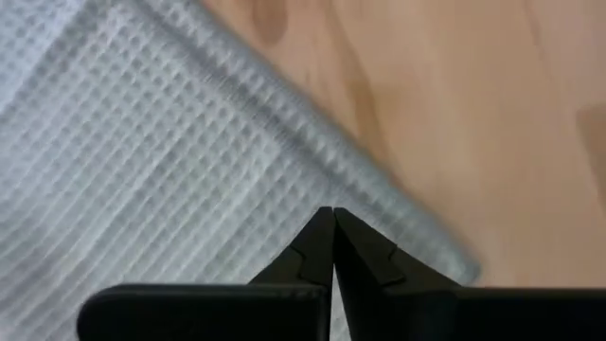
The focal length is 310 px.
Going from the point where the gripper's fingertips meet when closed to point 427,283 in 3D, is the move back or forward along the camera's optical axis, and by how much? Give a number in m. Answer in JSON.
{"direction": "back", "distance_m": 0.052}

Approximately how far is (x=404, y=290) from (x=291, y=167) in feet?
0.285

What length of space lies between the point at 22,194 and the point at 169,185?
0.071m

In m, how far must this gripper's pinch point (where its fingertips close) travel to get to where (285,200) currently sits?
0.031

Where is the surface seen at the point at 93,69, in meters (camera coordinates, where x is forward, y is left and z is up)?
(0.137, 0.096, 0.047)

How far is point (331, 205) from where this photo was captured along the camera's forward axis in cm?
13.3

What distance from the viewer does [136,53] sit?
5.26 inches

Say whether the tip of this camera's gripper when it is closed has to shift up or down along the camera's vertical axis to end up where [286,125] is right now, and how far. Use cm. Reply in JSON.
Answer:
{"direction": "up", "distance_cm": 4.0}

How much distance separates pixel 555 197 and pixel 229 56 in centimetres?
15.1

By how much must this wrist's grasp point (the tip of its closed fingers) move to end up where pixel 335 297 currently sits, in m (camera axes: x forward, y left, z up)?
(0.026, -0.003, -0.036)

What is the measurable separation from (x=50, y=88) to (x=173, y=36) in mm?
65

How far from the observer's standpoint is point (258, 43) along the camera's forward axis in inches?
5.23

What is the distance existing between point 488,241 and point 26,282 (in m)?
0.210

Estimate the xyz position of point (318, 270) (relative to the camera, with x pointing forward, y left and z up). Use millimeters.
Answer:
(64, -3, -20)

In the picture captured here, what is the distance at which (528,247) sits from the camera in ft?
0.423

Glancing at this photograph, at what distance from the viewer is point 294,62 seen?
0.436 ft

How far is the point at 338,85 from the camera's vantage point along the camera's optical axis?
0.434 ft

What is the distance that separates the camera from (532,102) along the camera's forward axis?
0.129 m

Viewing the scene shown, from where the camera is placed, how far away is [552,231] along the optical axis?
0.129 meters

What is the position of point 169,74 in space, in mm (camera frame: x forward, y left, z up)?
(134, 60, 44)

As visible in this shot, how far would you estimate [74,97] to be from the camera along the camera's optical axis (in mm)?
139
